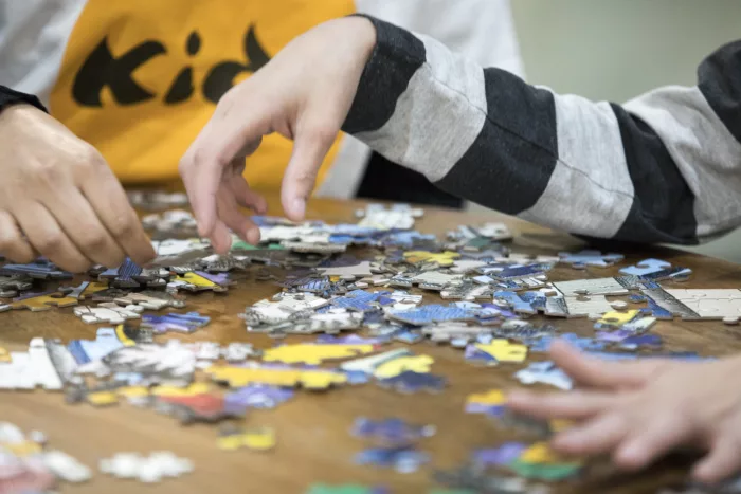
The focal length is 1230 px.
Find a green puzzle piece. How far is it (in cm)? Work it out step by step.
Location: (544, 470)
Edges: (507, 465), (578, 472)
Size in the image = √((578 − 507)² + (472 − 465)²) = 71 px
Actual size ≈ 2.6 cm
Depth = focal length × actual size / size in the image = 1230 × 2.6 / 71 = 45.0 cm
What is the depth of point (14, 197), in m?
0.639
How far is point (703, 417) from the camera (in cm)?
45.5
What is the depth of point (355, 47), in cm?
66.1
